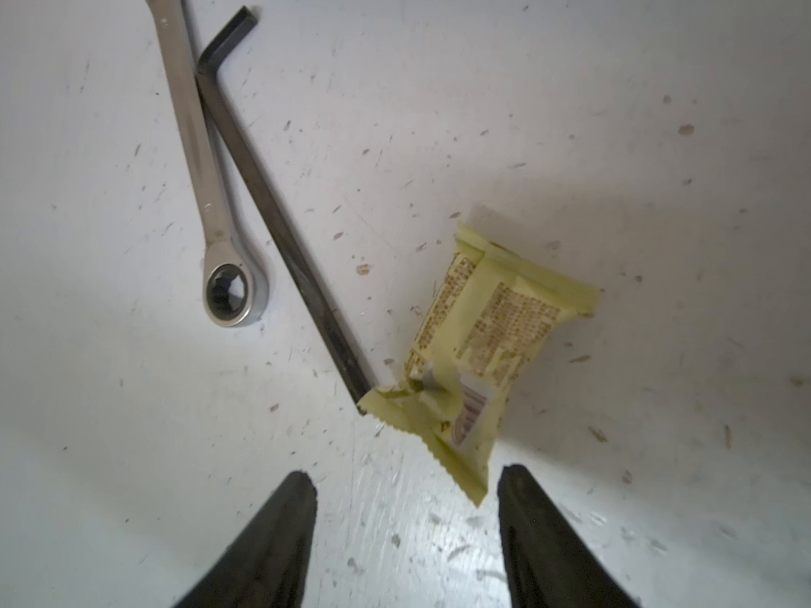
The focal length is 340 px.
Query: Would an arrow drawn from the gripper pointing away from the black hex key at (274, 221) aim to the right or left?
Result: right
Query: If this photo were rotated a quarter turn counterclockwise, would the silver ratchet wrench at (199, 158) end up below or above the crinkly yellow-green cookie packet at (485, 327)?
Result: below
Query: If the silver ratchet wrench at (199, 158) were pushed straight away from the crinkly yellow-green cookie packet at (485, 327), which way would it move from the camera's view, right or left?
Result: left
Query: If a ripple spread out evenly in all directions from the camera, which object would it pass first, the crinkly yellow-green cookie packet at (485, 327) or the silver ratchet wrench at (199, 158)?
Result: the crinkly yellow-green cookie packet
